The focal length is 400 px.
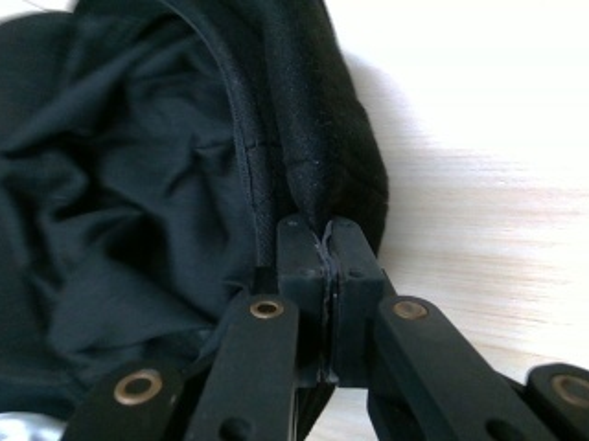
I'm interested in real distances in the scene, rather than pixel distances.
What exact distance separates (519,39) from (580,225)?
0.257 feet

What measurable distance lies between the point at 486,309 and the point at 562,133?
76mm

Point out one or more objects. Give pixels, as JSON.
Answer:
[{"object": "cap", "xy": [120, 184]}]

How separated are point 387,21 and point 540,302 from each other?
140 millimetres

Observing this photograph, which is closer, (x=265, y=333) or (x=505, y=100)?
(x=265, y=333)

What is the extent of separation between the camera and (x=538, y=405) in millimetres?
56

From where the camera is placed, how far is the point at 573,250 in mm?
158

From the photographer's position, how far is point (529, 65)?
16.4 cm

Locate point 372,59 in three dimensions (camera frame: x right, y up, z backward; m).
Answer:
(0.037, 0.076, -0.190)

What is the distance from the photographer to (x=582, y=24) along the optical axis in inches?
6.19

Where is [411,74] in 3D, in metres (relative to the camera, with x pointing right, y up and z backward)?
(0.053, 0.066, -0.183)

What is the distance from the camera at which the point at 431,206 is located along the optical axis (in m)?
0.179

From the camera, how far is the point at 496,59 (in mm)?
169

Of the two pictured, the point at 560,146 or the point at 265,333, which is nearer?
the point at 265,333

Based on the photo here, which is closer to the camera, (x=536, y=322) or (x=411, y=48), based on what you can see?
(x=536, y=322)

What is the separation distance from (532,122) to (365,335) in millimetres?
132

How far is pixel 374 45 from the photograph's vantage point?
19.0cm

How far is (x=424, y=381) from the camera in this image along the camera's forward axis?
56 mm
